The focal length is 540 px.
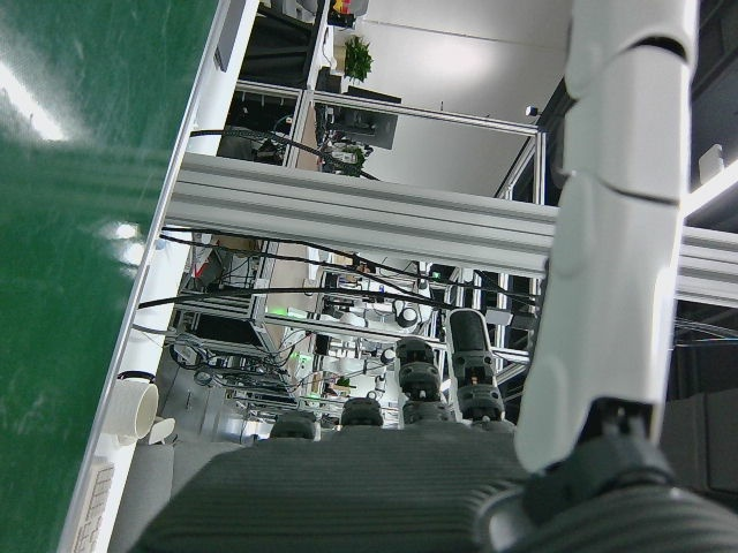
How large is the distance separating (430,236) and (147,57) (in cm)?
27.0

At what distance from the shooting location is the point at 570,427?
0.277 feet

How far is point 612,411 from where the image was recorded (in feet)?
0.277

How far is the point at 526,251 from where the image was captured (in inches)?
18.54

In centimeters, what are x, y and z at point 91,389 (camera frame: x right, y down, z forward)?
(-13.7, 5.4, 26.2)

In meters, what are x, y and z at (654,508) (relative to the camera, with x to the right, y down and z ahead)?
(0.037, 0.030, 0.070)

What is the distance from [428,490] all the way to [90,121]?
193mm

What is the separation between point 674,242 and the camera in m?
0.119

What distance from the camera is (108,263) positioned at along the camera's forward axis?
25.7 centimetres

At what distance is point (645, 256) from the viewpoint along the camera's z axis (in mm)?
117

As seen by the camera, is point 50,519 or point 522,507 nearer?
point 522,507

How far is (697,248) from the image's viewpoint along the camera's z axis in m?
0.488

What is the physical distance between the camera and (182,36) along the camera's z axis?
0.308m

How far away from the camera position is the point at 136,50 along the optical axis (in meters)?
0.248

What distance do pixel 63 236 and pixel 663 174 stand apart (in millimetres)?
207

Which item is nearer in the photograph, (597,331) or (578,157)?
(597,331)

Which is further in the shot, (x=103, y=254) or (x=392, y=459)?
(x=103, y=254)

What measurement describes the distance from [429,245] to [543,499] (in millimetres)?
380

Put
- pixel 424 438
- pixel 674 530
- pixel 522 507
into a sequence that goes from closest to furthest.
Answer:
pixel 674 530 < pixel 522 507 < pixel 424 438

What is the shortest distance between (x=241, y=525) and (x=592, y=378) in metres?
0.075

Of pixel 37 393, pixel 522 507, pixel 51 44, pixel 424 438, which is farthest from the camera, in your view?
pixel 37 393

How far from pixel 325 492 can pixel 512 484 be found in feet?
0.148

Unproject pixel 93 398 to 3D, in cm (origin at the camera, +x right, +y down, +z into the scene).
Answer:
(-13.8, 5.9, 26.7)
